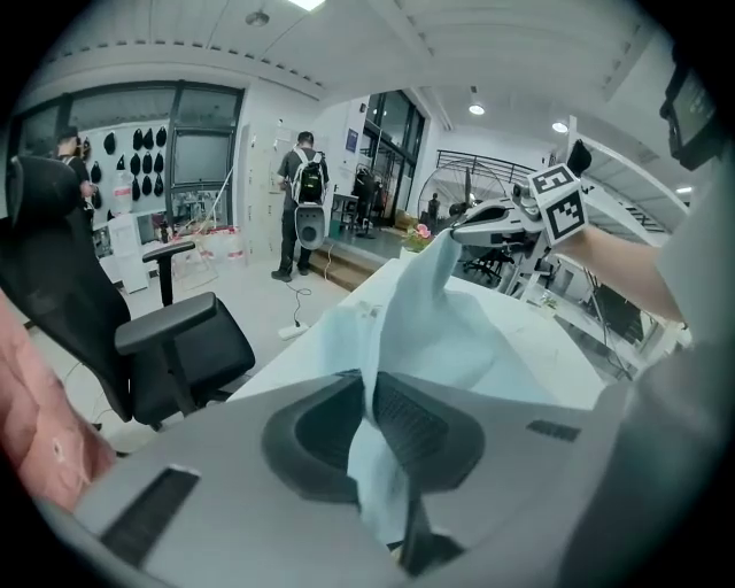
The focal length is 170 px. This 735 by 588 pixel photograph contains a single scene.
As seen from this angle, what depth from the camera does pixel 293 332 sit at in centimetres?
122.5

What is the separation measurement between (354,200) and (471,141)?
19.695 ft

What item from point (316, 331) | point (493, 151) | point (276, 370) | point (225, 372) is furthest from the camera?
point (493, 151)

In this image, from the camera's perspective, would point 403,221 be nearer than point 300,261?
No

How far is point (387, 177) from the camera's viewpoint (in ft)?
15.489

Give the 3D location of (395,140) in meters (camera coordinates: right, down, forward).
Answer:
(0.884, -4.536, 4.261)

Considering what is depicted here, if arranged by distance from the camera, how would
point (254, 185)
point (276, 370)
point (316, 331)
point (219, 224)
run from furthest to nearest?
1. point (219, 224)
2. point (254, 185)
3. point (316, 331)
4. point (276, 370)

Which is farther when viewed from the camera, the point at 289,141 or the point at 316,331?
the point at 289,141

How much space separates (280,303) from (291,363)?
1541mm

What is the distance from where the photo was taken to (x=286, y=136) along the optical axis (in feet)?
5.544

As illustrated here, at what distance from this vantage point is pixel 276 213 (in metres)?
2.129

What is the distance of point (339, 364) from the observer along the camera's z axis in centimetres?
20.7

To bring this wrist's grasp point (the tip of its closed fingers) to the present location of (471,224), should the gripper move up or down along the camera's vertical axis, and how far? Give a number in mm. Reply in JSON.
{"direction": "up", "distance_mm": 153}

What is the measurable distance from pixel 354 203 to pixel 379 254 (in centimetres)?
168.1

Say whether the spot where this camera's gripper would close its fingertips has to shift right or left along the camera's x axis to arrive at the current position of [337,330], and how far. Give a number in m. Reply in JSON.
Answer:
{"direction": "left", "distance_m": 0.054}

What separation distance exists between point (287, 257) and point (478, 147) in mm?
7805

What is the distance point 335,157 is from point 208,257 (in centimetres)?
277.8

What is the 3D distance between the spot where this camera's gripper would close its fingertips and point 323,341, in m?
0.148

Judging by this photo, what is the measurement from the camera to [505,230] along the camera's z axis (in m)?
0.190

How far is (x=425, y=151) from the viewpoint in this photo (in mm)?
5182

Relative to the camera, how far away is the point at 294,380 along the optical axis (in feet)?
0.570

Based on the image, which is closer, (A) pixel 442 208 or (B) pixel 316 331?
(B) pixel 316 331

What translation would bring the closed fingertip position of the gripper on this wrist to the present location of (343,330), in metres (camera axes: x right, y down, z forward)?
(-0.043, 0.010, 0.156)

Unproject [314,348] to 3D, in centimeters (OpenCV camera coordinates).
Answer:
(-7.1, 8.0, 22.4)

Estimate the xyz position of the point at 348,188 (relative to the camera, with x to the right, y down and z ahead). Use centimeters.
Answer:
(-38.7, -219.3, 343.5)

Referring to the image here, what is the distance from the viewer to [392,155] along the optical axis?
444.8 centimetres

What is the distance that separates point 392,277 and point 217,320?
0.734 m
